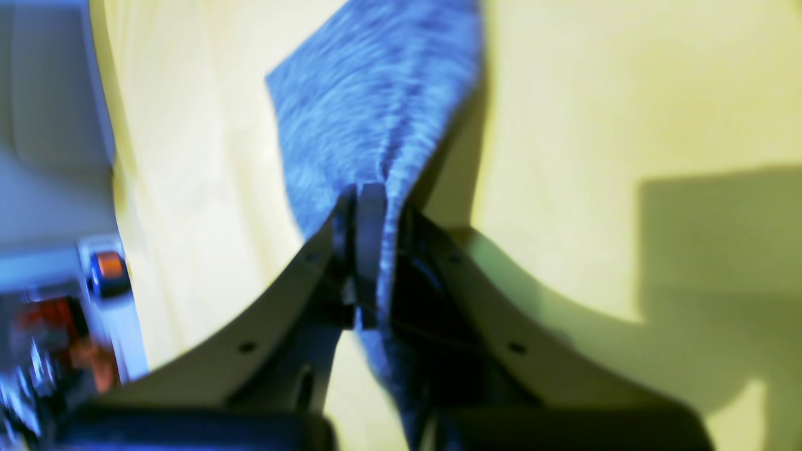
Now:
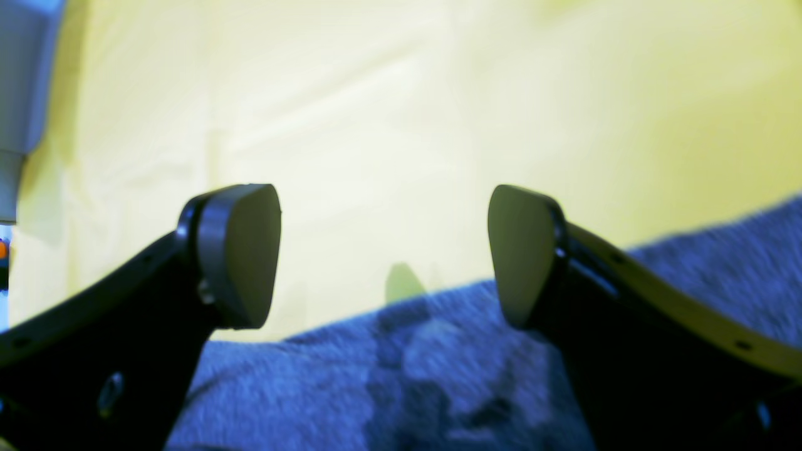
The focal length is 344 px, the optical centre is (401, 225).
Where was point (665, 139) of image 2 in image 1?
out of view
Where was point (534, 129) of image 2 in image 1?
out of view
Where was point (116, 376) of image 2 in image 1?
on the gripper
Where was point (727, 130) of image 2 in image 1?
out of view
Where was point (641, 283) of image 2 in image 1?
on the gripper
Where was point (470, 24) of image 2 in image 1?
out of view
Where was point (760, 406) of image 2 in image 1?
on the gripper
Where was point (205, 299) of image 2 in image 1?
on the gripper
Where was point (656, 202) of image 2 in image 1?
out of view
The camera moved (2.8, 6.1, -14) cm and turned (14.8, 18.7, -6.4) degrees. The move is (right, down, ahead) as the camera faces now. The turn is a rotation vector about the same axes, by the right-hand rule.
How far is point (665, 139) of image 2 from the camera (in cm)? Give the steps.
In image 1: out of view, so can't triangulate
Depth ≈ 13.7 cm
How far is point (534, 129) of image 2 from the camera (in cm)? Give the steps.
In image 1: out of view, so can't triangulate
Depth ≈ 16.0 cm
